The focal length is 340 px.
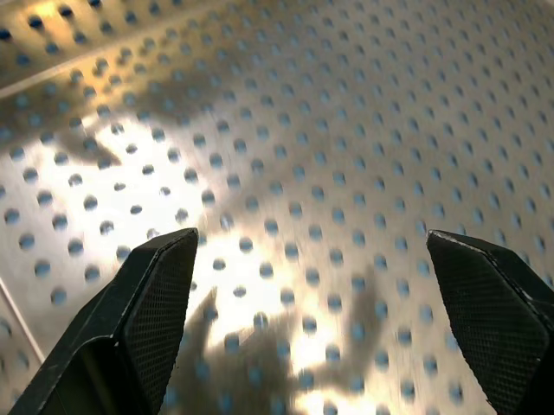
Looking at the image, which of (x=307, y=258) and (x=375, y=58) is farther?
(x=375, y=58)

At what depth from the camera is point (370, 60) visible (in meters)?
0.215

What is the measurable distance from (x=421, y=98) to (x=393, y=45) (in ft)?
0.147

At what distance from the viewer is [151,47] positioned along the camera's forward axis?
19.5 centimetres

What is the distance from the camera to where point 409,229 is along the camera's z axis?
172 millimetres

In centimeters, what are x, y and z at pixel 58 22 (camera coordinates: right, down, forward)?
(-12.1, -10.7, 19.1)

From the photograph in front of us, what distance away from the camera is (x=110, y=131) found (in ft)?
0.568

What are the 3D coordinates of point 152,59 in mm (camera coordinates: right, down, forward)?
(-68, -86, 192)

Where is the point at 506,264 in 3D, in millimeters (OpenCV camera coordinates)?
(51, 12, 73)

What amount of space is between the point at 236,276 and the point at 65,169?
97 millimetres

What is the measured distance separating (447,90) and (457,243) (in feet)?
0.536

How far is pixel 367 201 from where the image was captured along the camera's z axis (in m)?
0.175

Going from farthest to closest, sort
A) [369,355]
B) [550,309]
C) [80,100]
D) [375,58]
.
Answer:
1. [375,58]
2. [80,100]
3. [369,355]
4. [550,309]

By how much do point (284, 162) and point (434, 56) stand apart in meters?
0.136

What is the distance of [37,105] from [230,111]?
9.9 cm

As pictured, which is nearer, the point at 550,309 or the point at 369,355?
the point at 550,309

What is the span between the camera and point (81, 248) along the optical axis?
0.150 meters

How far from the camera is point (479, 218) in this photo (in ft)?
0.589

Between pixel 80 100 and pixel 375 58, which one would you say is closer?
pixel 80 100

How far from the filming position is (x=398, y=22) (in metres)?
0.233

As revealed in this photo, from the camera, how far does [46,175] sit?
0.527ft

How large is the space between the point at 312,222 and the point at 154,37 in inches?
5.60

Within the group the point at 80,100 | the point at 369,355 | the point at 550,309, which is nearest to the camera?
the point at 550,309
